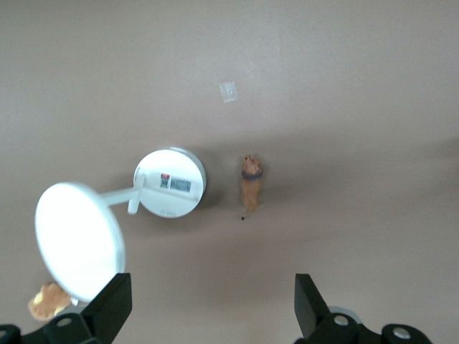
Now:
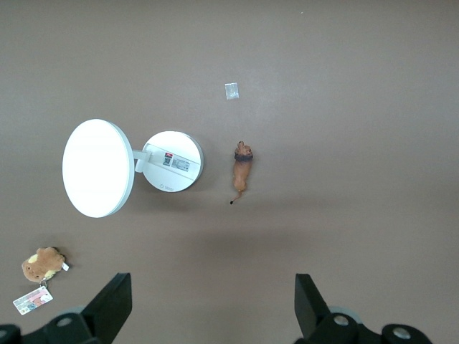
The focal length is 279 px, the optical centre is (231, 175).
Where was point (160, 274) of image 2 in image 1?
[175, 297]
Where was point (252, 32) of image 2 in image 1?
[246, 15]
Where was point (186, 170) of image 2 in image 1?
[188, 190]
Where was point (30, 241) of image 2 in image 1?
[32, 278]
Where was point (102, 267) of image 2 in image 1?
hidden
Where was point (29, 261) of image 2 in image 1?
[34, 301]
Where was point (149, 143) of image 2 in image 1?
[140, 167]
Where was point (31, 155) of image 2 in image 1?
[11, 190]
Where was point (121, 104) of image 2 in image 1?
[101, 121]
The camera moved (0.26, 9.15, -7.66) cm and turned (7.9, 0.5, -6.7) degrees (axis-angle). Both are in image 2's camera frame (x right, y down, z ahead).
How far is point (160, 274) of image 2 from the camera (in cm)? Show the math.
Match in image 1: (175, 297)
Lens distortion: small
With the camera's turn undone = (175, 297) rotated by (-7.9, -0.5, 6.7) degrees = (151, 338)
Shift in y = 338 - 274 = 64 px
Pixels from centre = 338 - 175 = 163 px
Depth = (focal length * move down - pixels from centre * move ahead) / shift = (279 * 9.15 - 163 * (-7.66)) / 64 = (2552.85 - (-1248.58)) / 64 = 3801.43 / 64 = 59.4 cm
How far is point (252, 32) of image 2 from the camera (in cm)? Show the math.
Match in image 1: (246, 15)
Lens distortion: small
With the camera's turn undone = (246, 15) rotated by (-7.9, -0.5, 6.7) degrees = (258, 65)
Shift in y = 65 - 32 = 33 px
Pixels from centre = 65 - 175 = -110 px
Depth = (focal length * move down - pixels from centre * move ahead) / shift = (279 * 9.15 - (-110) * (-7.66)) / 33 = (2552.85 - 842.6) / 33 = 1710.25 / 33 = 51.8 cm
